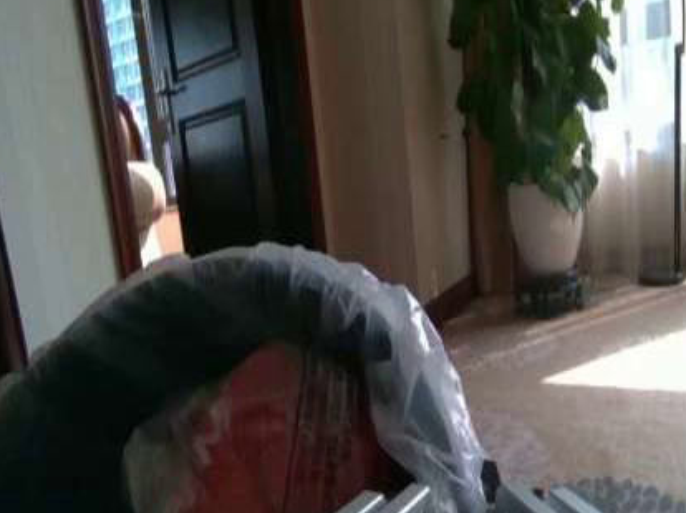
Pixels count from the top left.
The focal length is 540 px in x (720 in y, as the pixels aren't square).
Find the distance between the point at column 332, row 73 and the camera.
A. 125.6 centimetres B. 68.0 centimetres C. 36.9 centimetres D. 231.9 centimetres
D.
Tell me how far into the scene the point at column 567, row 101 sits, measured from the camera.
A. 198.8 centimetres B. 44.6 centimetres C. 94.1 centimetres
A.
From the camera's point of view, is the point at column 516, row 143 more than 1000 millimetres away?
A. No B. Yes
B.
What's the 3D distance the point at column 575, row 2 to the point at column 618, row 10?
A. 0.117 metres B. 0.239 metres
B.
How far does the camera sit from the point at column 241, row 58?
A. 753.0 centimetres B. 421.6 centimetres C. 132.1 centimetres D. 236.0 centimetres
D.
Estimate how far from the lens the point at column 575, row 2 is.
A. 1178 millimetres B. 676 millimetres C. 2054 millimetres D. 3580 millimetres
C.
